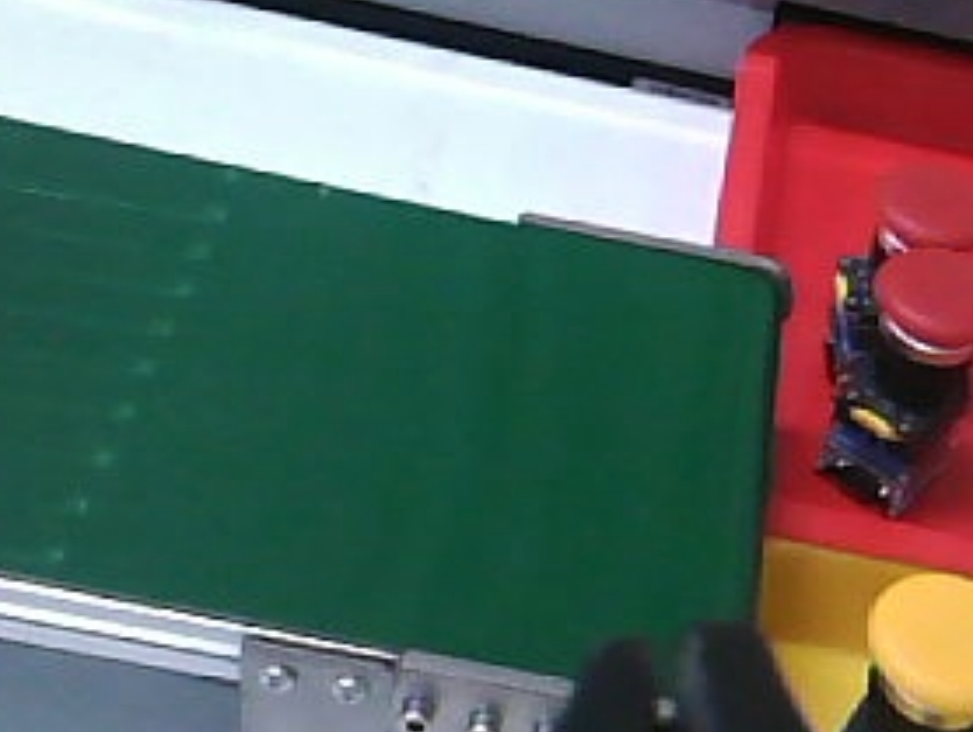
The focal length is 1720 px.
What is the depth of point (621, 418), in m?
0.434
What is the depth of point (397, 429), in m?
0.418
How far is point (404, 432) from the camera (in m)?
0.417
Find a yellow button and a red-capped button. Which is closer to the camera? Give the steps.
Yellow button: at (946, 639), depth ~ 39.1 cm
Red-capped button: at (932, 201), depth ~ 51.1 cm
Depths: 39.1 < 51.1
Closer to the camera: yellow button
